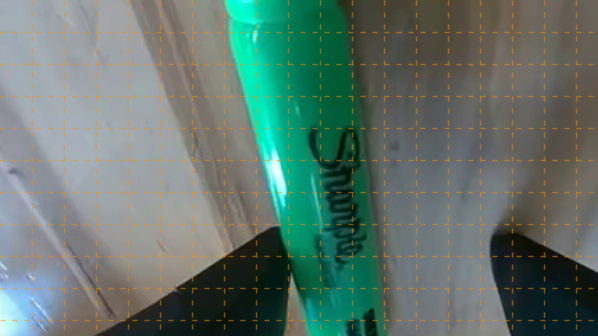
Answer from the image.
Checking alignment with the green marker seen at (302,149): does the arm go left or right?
left
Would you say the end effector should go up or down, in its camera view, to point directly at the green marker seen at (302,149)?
up
